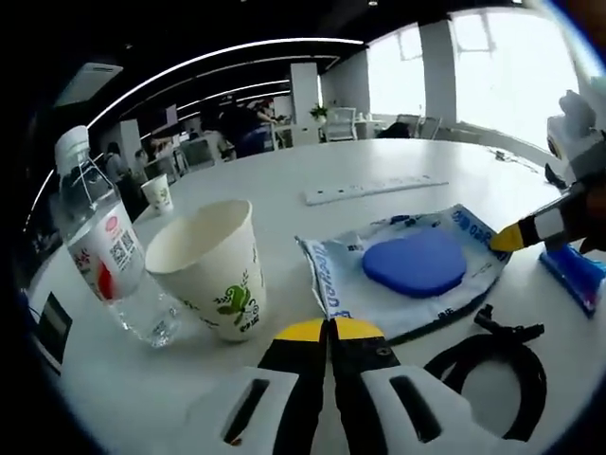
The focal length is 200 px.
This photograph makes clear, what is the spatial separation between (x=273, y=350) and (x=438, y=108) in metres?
3.164

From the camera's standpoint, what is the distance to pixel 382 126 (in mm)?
2758

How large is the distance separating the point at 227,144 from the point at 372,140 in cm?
204.2

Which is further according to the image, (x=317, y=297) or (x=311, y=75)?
(x=311, y=75)

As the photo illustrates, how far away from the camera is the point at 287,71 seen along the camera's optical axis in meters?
4.163

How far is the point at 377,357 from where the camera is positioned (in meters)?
0.066

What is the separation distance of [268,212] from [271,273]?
128 millimetres

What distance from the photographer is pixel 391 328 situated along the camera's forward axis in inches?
4.55

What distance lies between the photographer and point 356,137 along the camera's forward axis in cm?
293.7

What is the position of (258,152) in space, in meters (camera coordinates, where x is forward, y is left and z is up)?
(2.039, 0.720, 0.920)

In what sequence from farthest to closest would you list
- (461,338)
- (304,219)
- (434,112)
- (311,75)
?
(311,75)
(434,112)
(304,219)
(461,338)

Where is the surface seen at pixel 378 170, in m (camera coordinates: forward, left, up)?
(0.416, -0.124, 0.141)

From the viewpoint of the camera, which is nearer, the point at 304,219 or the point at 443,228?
the point at 443,228

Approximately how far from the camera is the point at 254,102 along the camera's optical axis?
4471 millimetres

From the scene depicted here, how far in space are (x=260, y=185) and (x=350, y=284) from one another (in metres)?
0.322

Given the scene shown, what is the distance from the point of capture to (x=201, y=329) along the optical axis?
0.419 feet

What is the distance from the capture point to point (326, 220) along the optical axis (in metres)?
0.253

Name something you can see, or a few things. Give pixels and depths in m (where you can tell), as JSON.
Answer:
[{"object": "white power strip", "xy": [376, 190], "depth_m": 0.319}, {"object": "blue pack", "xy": [573, 276]}, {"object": "water bottle", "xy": [99, 256]}, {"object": "white table", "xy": [284, 204], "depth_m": 0.304}, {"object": "black cable", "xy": [483, 365]}, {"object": "clear plastic bag", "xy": [468, 286]}]
